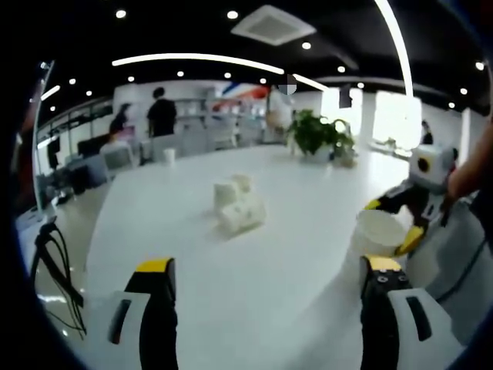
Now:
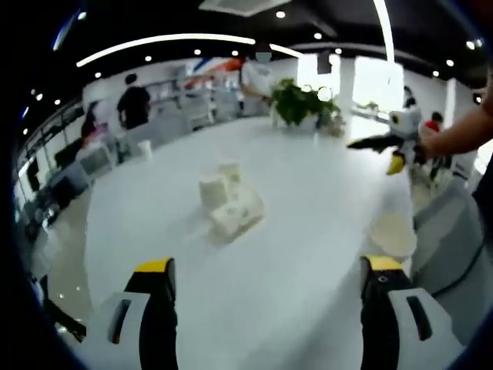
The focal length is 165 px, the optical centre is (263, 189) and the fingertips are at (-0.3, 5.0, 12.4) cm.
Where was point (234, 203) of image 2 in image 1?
[241, 204]
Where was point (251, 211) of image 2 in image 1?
[254, 215]
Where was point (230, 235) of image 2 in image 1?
[235, 232]
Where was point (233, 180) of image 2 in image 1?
[244, 191]
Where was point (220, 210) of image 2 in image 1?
[229, 207]
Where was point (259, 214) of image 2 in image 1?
[261, 220]
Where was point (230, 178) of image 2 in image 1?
[241, 188]
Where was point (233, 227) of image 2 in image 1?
[238, 225]
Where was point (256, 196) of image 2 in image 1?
[261, 202]
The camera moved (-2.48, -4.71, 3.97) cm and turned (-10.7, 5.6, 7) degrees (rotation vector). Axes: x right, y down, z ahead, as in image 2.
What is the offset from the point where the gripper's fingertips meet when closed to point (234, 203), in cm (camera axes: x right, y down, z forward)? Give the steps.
In image 1: (241, 204)
Lens distortion: small
Without the rotation = (241, 204) rotated by (10.7, -5.6, -7) degrees = (224, 177)
Disparity in y = 177 - 203 = -26 px
Pixels from centre = 177 - 189 = -12 px
Depth = (focal length · move down - pixels from centre · move ahead) / disparity = (165 · (-4.71) - (-12) · 3.97) / (-26) = (-777.15 - (-47.64)) / (-26) = -729.51 / (-26) = 28.1 cm
Right of the camera = (x - centre x) · depth / focal length = (234 - 263) · 28.1 / 165 = -4.9 cm
Down from the camera = (y - centre y) · depth / focal length = (203 - 189) · 28.1 / 165 = 2.4 cm
From the fingertips = (right, down, depth) - fingertips = (-4.9, 2.4, 28.1) - (-0.3, 5.0, 12.4) = (-4.6, -2.6, 15.7) cm
Would closing now pinch that exact spot? no
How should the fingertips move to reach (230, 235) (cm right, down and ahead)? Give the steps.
In image 1: (235, 232)
Lens distortion: small
Without the rotation = (235, 232) rotated by (10.7, -5.6, -7) degrees = (223, 205)
Disparity in y = 205 - 235 = -30 px
Pixels from centre = 205 - 189 = 16 px
Depth = (focal length · move down - pixels from centre · move ahead) / disparity = (165 · (-4.71) - 16 · 3.97) / (-30) = (-777.15 - 63.52) / (-30) = -840.67 / (-30) = 28.0 cm
Right of the camera ≈ -5.8 cm
Down from the camera ≈ 8.1 cm
From the fingertips = (right, down, depth) - fingertips = (-5.8, 8.1, 28.0) - (-0.3, 5.0, 12.4) = (-5.5, 3.1, 15.6) cm
Would closing now pinch that exact spot? no
